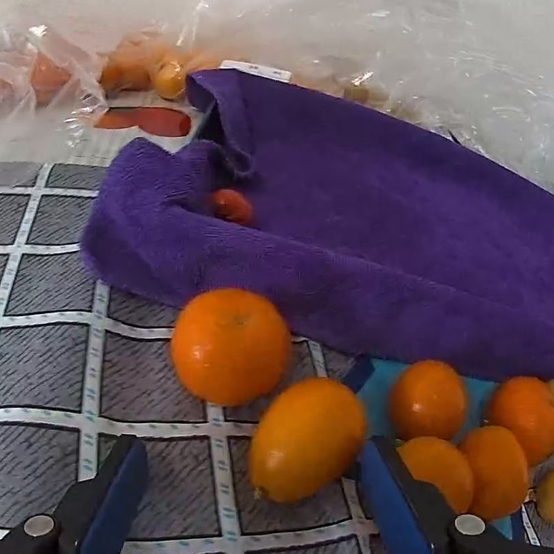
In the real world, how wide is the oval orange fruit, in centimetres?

Best guess: 3.0 cm.

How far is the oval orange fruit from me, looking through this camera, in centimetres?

Roughly 11.4 cm from the viewpoint.

